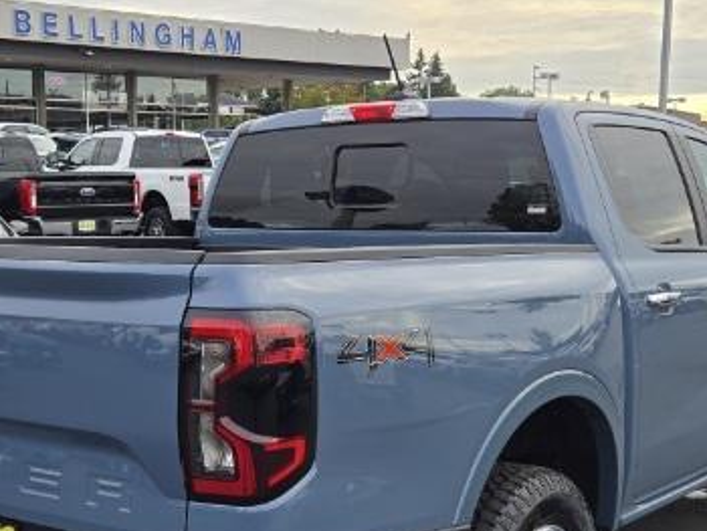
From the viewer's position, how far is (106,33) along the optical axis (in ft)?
134

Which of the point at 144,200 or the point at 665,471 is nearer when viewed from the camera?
the point at 665,471

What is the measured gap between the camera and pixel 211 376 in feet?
8.47

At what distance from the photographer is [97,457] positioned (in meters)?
2.75

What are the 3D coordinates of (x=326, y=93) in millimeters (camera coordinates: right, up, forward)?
(-1486, 9221, 64544)

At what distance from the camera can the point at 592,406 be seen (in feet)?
12.0

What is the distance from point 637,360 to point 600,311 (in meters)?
0.31

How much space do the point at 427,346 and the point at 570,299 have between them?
0.78 m

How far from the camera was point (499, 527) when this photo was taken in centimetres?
315

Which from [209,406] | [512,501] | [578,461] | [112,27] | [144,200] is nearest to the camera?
[209,406]

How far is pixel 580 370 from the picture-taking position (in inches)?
139

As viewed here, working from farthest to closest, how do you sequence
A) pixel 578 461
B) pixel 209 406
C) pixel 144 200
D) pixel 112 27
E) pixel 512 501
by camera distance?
pixel 112 27 > pixel 144 200 > pixel 578 461 > pixel 512 501 > pixel 209 406

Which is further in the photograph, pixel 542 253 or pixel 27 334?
pixel 542 253

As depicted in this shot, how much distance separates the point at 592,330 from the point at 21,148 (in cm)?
1504

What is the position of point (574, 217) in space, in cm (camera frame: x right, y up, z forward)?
(74, 16, 398)

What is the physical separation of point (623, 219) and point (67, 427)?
7.20ft

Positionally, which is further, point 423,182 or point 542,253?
point 423,182

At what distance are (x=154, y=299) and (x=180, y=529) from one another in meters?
0.52

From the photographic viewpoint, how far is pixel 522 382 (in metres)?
3.25

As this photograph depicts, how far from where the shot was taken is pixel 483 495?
3227 millimetres

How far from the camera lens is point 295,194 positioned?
4.70 m

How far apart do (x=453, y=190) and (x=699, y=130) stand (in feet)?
4.49

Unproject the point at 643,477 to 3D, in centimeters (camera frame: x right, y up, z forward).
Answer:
(100, -73, 406)
